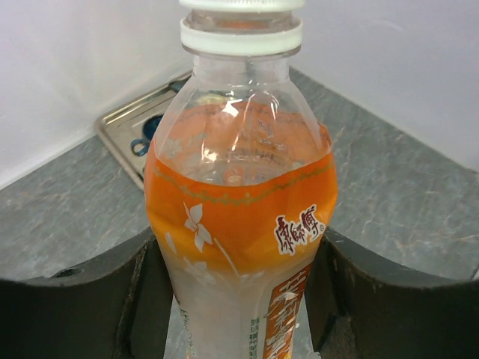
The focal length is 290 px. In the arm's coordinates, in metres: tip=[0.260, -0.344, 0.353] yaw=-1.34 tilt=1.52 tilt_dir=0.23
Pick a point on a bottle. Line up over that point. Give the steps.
Bottle: at (242, 187)
Going straight down, the gripper lands at: (240, 217)
Error right in the image: about 0.001 m
Error up in the image: about -0.029 m (measured in the arm's xy plane; from this camera angle, the point appears above the landing spot)
Image right, in the arm's axes = (cos(yaw), sin(yaw)) = (cos(-1.34), sin(-1.34)) = (0.229, -0.973)
Image up, in the arm's axes = (-sin(yaw), cos(yaw)) = (0.973, 0.229)
Move = error right * image right + error up * image up = 0.001 * (0.229, -0.973) + (-0.029) * (0.973, 0.229) = (-0.028, -0.008) m
Target = tip + move = (0.260, -0.344) + (-0.028, -0.008) = (0.232, -0.352) m
Distance to move = sqrt((-0.028)^2 + (-0.008)^2) = 0.029 m
Lined up before the move (within 0.02 m)? 0.029 >= 0.02, so no
